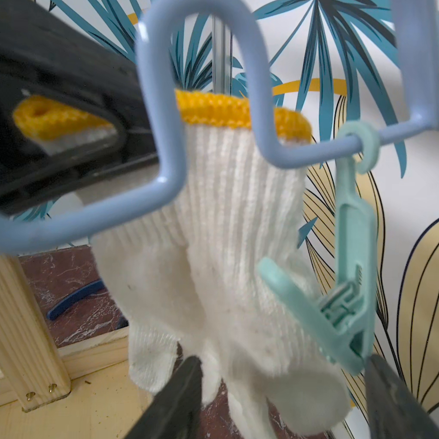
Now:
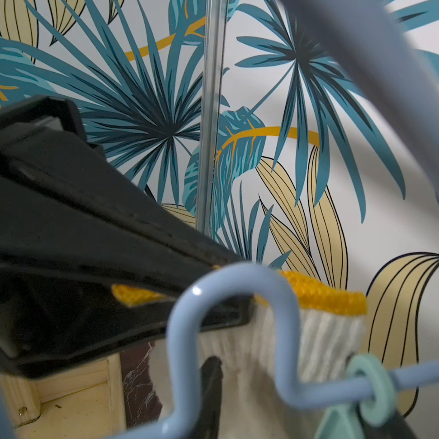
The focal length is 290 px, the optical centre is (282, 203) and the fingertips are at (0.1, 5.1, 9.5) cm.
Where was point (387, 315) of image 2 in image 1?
[436, 276]
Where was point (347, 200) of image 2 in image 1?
[383, 153]
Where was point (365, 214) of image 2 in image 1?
[406, 168]
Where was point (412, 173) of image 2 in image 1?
out of view
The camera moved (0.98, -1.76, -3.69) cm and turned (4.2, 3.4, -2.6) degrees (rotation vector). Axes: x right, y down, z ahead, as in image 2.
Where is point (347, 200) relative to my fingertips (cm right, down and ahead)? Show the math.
In image 1: (383, 153)
Lens distortion: small, but non-square pixels can throw off triangulation
Depth by eye ≈ 33.9 cm
Right of the camera = (x - centre x) · depth / focal length = (347 - 282) · 33.9 / 290 = 7.6 cm
Down from the camera = (y - centre y) · depth / focal length = (200 - 203) · 33.9 / 290 = -0.4 cm
From the fingertips = (right, down, depth) - fingertips = (7.6, -0.4, 33.9) - (0.1, 5.1, 9.5) = (7.5, -5.5, 24.4) cm
Between the fingers? no
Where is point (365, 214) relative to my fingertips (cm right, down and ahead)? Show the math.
In image 1: (406, 168)
Lens distortion: small
Without the rotation = (406, 168) rotated by (-4.2, -3.4, 2.6) degrees = (386, 195)
Shift in x = 386 - 365 = 21 px
Pixels from centre = 386 - 282 = 104 px
Depth = (focal length · move right - pixels from centre · move ahead) / shift = (290 · 0.98 - 104 · (-3.69)) / 21 = (284.2 - (-383.76)) / 21 = 667.96 / 21 = 31.8 cm
Right of the camera = (x - centre x) · depth / focal length = (365 - 282) · 31.8 / 290 = 9.1 cm
Down from the camera = (y - centre y) · depth / focal length = (214 - 203) · 31.8 / 290 = 1.2 cm
From the fingertips = (right, down, depth) - fingertips = (9.1, 1.2, 31.8) - (0.1, 5.1, 9.5) = (9.0, -3.9, 22.3) cm
Between the fingers? no
